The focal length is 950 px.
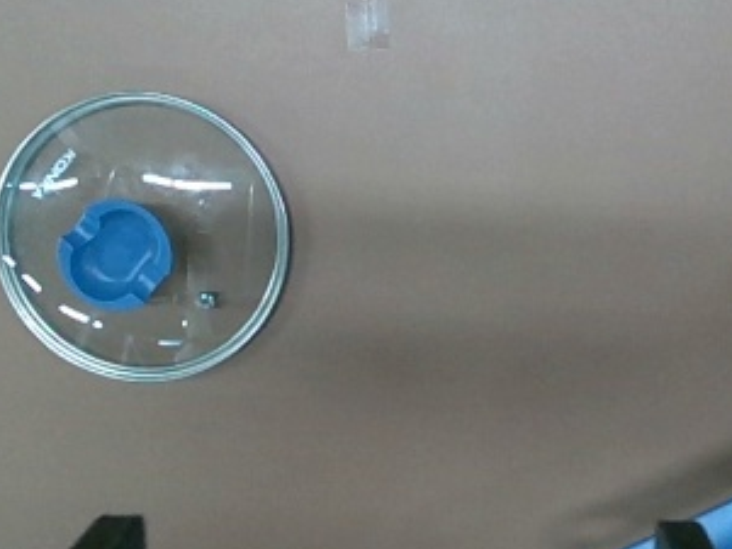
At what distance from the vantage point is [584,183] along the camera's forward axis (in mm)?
539

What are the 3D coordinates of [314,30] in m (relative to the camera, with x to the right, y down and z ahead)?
(-0.029, -0.140, 0.533)

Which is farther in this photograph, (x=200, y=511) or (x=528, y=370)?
(x=200, y=511)

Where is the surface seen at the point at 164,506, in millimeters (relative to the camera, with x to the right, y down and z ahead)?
(-122, 141, 606)

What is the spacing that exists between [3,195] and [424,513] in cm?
31.4

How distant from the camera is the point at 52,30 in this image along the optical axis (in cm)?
54.7

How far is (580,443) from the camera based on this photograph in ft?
1.88

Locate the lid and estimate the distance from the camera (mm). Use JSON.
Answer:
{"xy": [139, 239], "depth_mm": 519}

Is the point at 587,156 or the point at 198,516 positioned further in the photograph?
the point at 198,516

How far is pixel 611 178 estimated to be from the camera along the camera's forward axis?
53.7 cm

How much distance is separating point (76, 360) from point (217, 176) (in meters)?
0.14

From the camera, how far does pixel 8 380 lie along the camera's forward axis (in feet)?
1.96

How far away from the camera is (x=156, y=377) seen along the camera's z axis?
0.58 m

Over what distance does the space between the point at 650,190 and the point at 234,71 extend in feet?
0.82

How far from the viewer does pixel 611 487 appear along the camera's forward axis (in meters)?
0.58

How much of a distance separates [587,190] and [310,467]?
237 mm

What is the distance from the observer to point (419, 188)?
0.55 m
